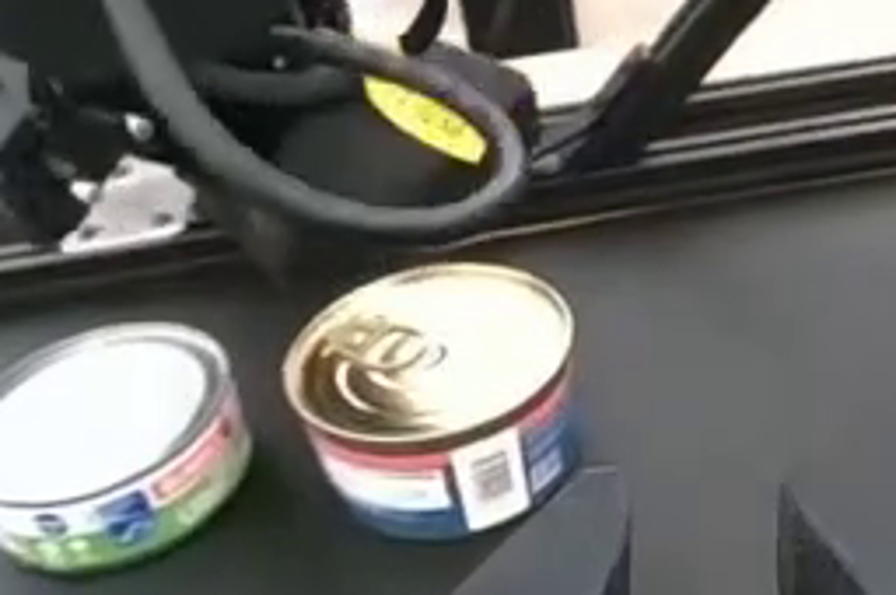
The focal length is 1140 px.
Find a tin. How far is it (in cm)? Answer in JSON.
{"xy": [428, 365], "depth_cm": 33.1}
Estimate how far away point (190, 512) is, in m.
0.345
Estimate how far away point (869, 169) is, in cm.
47.5
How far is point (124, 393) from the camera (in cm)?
36.0
